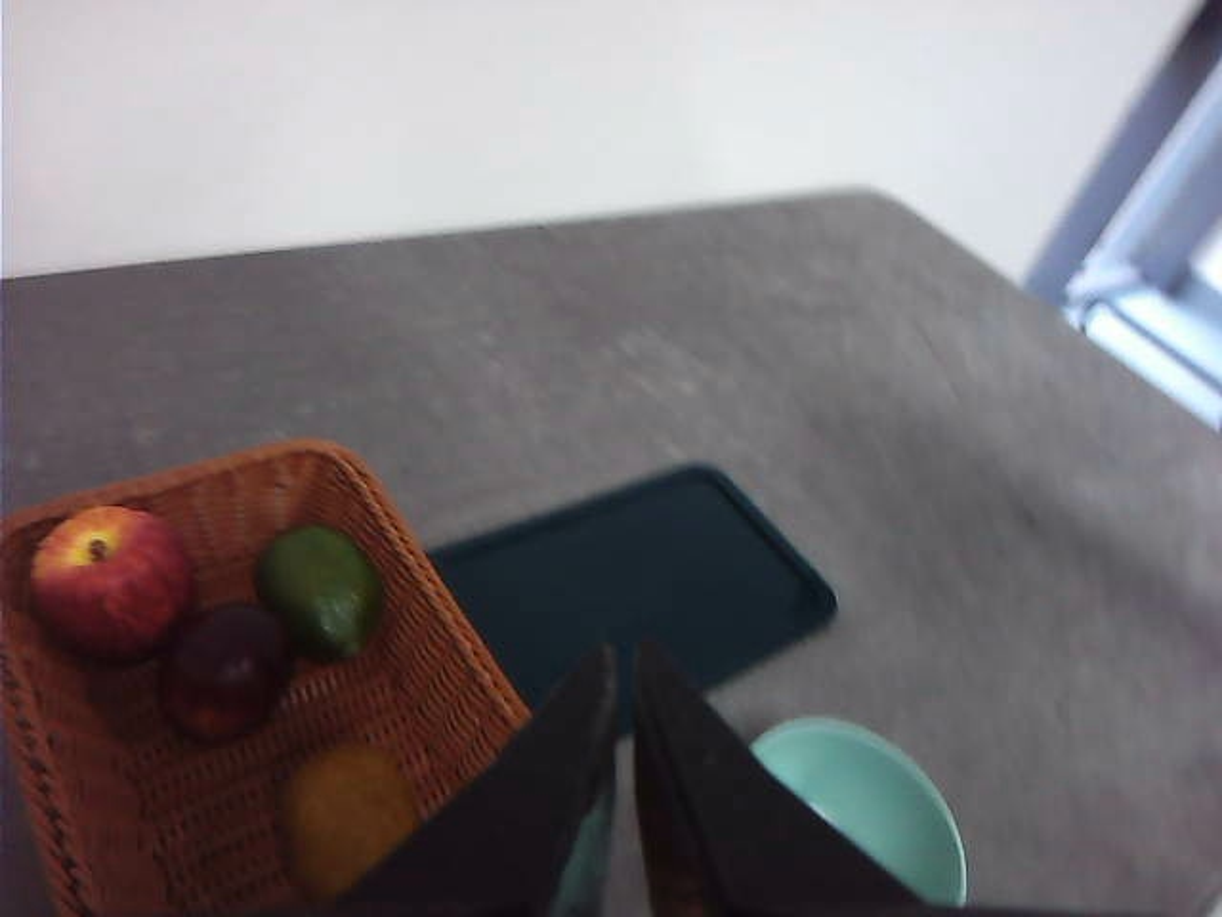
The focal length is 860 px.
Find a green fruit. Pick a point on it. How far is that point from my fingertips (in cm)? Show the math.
Where the fingertips would meet: at (632, 667), depth ≈ 12.3 cm
Green fruit: at (321, 591), depth ≈ 44.9 cm
Ahead = object depth - fingertip depth = 44.9 - 12.3 = 32.6 cm
Right of the fingertips ≈ -15.8 cm
Down from the fingertips ≈ 3.8 cm
Distance = √(ahead² + right² + down²) = √(32.6² + (-15.8)² + 3.8²) = 36.4 cm
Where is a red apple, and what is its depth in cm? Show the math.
Location: (113, 575)
Opposite edges: (56, 528), (166, 631)
Span in the image = √((166 - 56)² + (631 - 528)²) = 151 px
Physical span ≈ 7.2 cm
Distance = focal length · physical span / span in the image = 860 · 7.2 / 151 = 41.0 cm
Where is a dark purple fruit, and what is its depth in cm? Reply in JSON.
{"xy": [226, 669], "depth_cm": 40.2}
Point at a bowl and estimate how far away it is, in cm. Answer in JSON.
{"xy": [869, 812], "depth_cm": 47.4}
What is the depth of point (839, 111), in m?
1.047
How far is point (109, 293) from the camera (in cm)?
67.0
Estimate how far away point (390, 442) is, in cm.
62.4
